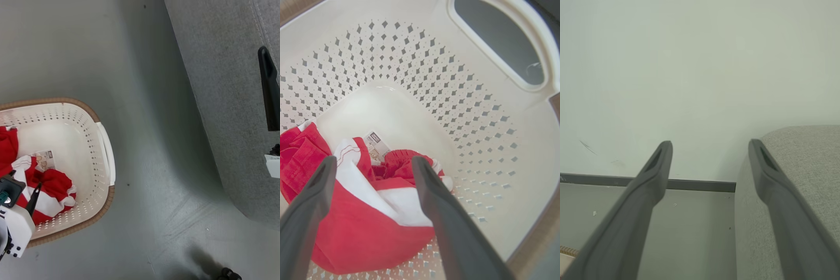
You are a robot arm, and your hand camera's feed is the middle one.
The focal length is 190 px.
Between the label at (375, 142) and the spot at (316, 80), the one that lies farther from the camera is the label at (375, 142).
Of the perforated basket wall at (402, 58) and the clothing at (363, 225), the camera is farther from the perforated basket wall.
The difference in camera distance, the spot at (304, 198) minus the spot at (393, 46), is -12.5 centimetres.
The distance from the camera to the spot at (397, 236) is 15.1 centimetres.
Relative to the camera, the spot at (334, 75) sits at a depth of 20.8 centimetres.
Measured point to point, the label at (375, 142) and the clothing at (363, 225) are 12.7 centimetres apart.
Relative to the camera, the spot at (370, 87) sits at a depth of 25.9 centimetres.
